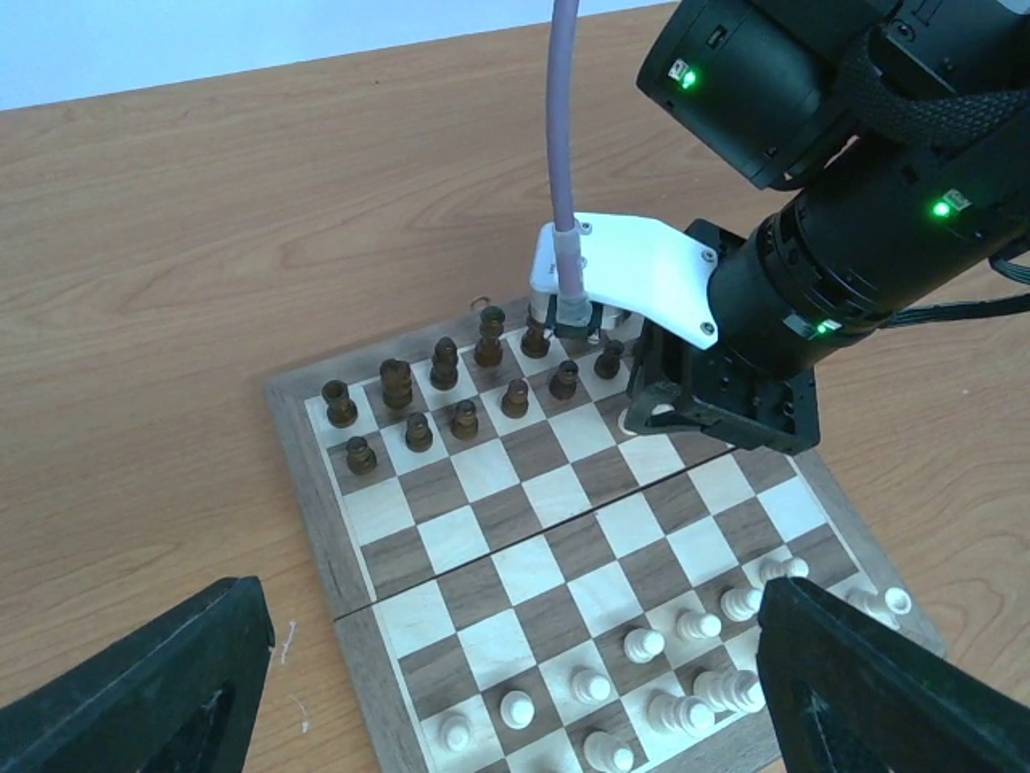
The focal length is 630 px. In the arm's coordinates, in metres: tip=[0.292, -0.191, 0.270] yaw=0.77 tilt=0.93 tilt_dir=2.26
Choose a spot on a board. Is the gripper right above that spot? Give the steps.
Board: at (491, 564)
Spot straight below the gripper: (462, 692)
Gap right in the image ≈ 0.012 m
Gap up in the image ≈ 0.062 m
Image right, in the arm's axes = (cos(yaw), sin(yaw)) = (cos(0.77), sin(0.77)) = (0.718, 0.696)
Image up, in the arm's axes = (-sin(yaw), cos(yaw)) = (-0.696, 0.718)
Move = gap right × image right + gap up × image up = 0.012 × (0.718, 0.696) + 0.062 × (-0.696, 0.718) = (-0.035, 0.053) m
New position = tip + move = (0.292, -0.191) + (-0.035, 0.053) = (0.257, -0.138) m
Length of the move = √((-0.035)² + 0.053²) = 0.064 m
Lined up (within 0.02 m)? 0.064 ≥ 0.02, so no
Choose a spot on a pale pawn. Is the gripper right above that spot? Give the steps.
Pale pawn: at (728, 691)
Spot straight below the gripper: (462, 692)
Gap right in the image ≈ 0.128 m
Gap up in the image ≈ 0.001 m
Image right, in the arm's axes = (cos(yaw), sin(yaw)) = (cos(0.77), sin(0.77)) = (0.718, 0.696)
Image up, in the arm's axes = (-sin(yaw), cos(yaw)) = (-0.696, 0.718)
Move = gap right × image right + gap up × image up = 0.128 × (0.718, 0.696) + 0.001 × (-0.696, 0.718) = (0.091, 0.090) m
New position = tip + move = (0.292, -0.191) + (0.091, 0.090) = (0.383, -0.101) m
Length of the move = √(0.091² + 0.090²) = 0.128 m
Lined up (within 0.02 m)? 0.128 ≥ 0.02, so no
